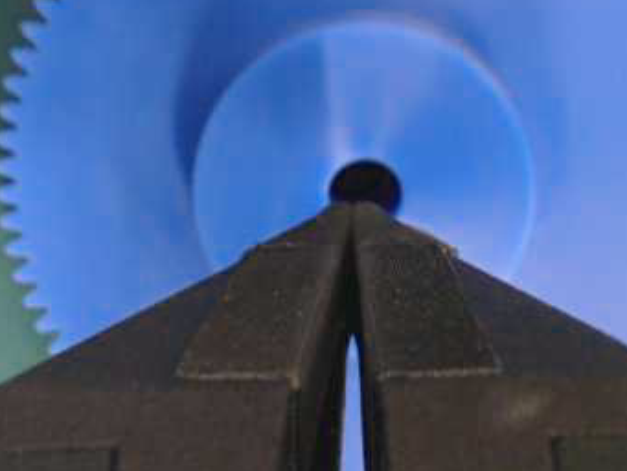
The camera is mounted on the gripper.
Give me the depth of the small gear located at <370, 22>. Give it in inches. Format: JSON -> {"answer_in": 7.4}
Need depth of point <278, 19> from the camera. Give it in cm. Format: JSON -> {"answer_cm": 19.6}
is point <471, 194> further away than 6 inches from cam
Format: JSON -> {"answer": true}
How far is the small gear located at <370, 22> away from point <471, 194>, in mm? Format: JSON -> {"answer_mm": 33}
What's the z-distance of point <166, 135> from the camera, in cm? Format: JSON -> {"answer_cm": 20.1}
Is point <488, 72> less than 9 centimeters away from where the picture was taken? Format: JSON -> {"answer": false}
